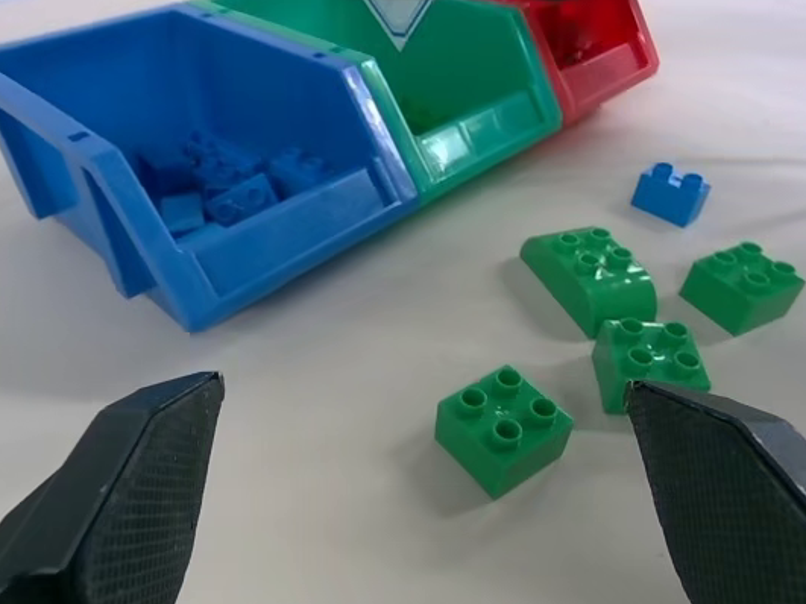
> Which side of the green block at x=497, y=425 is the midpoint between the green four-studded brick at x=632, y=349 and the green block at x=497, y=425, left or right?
right
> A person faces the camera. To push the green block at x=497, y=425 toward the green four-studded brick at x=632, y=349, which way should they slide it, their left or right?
left
